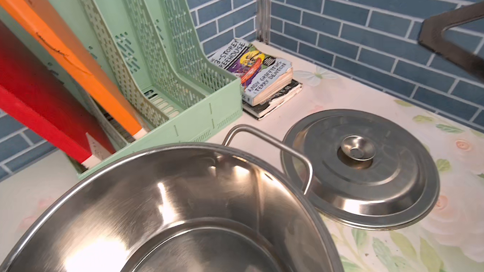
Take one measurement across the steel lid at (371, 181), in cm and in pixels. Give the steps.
Physical size ≈ 24.7 cm
Edge pixels: (341, 109), (391, 229)
Apparent size = √((391 − 341)² + (229 − 109)²) = 130 px
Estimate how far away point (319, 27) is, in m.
0.665
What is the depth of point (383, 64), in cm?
60.0
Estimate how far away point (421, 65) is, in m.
0.545
